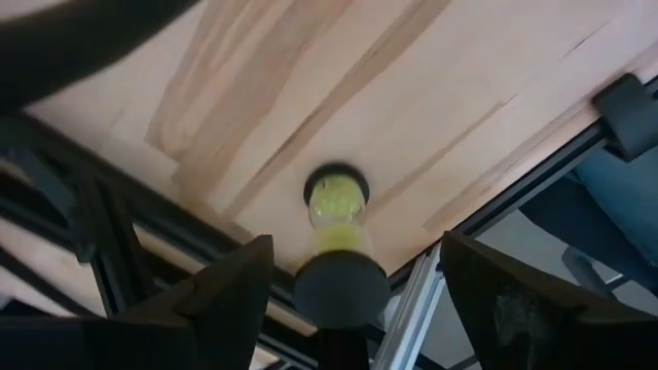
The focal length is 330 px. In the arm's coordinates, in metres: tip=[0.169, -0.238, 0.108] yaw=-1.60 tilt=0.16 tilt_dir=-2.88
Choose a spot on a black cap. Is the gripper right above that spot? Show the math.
Black cap: at (341, 289)
Where the gripper would land: (338, 126)
Gap right in the picture ≈ -0.004 m
Gap up in the picture ≈ -0.046 m
Picture right, in the arm's axes = (cos(yaw), sin(yaw)) = (cos(-1.60), sin(-1.60)) = (-0.029, -1.000)
Picture up, in the arm's axes = (-sin(yaw), cos(yaw)) = (1.000, -0.029)
Move = gap right × picture right + gap up × picture up = -0.004 × (-0.029, -1.000) + (-0.046) × (1.000, -0.029) = (-0.046, 0.005) m
Goal = tip + move = (0.169, -0.238) + (-0.046, 0.005) = (0.123, -0.233) m
Length of the move = √((-0.046)² + 0.005²) = 0.046 m
Lined up (within 0.02 m)? 0.046 ≥ 0.02, so no
